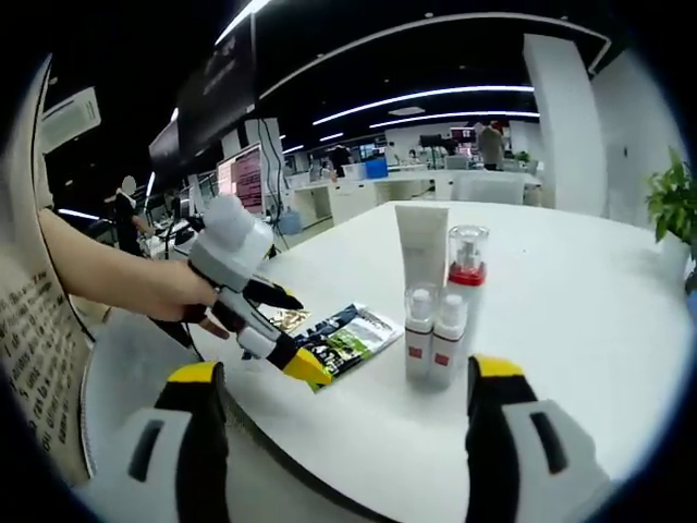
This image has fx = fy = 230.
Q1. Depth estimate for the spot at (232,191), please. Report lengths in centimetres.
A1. 72.5cm

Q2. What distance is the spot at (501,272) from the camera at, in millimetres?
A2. 392mm

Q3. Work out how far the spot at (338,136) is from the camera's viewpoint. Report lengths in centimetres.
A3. 518.5cm

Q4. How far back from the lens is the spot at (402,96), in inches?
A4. 146.9in

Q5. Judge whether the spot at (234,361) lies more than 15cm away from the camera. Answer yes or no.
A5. yes

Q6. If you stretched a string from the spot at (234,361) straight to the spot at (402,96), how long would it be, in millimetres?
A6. 5108mm

